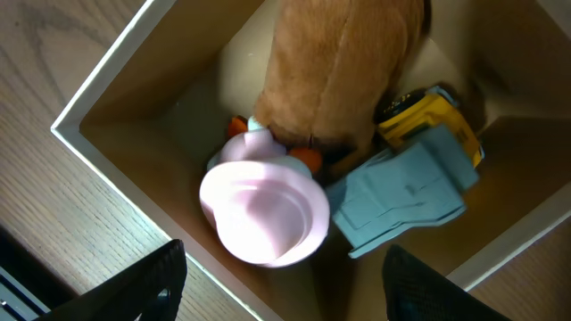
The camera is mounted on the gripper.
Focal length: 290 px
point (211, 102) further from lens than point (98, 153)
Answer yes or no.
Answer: yes
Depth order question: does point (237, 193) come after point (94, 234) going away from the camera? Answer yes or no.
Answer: no
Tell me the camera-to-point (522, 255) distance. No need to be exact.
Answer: 231 mm
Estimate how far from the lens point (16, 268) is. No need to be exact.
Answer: 261 mm
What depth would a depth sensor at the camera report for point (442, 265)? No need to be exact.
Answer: 146 mm
